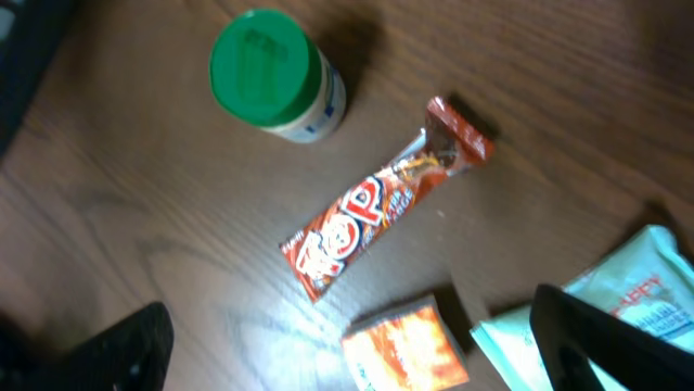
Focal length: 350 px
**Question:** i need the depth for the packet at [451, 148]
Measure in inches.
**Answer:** 8.8 in

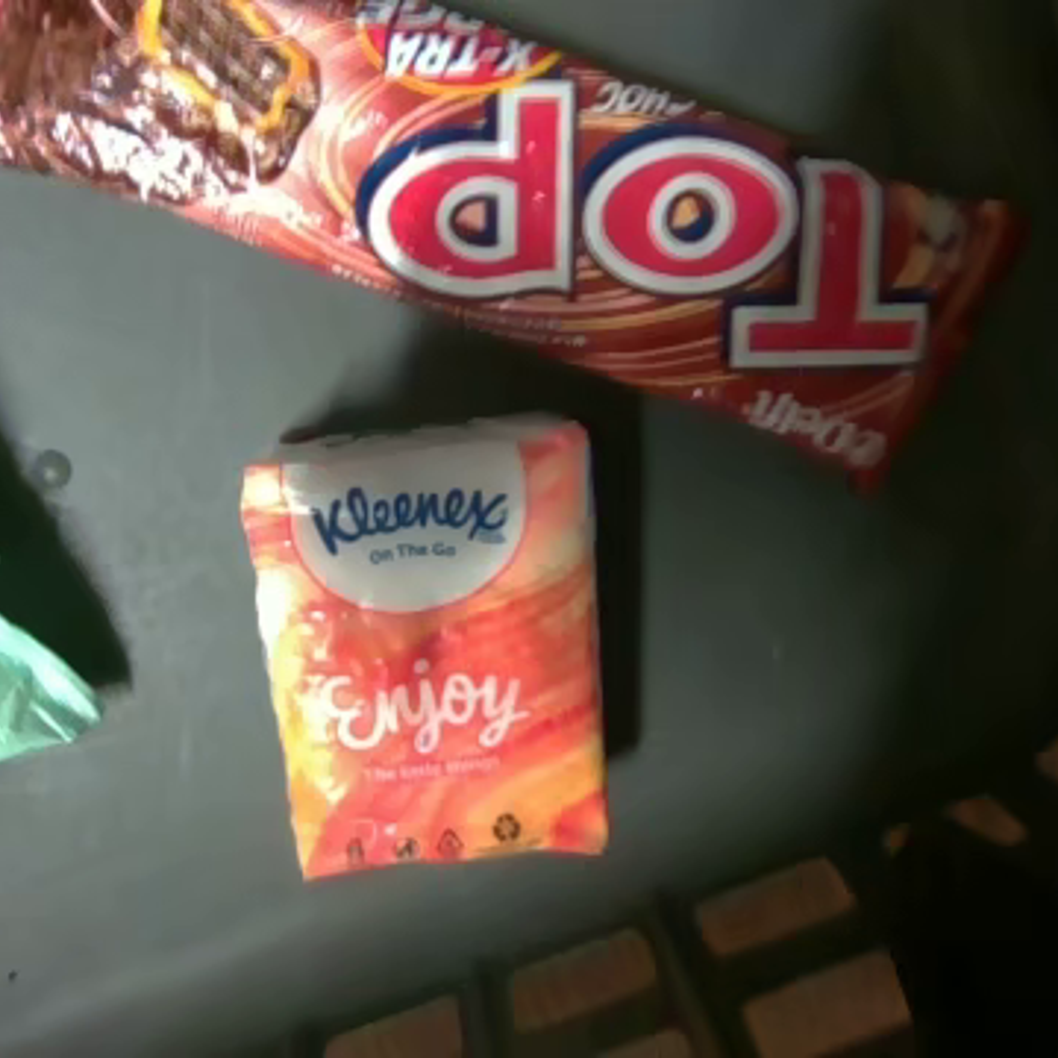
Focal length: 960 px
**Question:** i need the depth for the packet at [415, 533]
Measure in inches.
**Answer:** 5.7 in

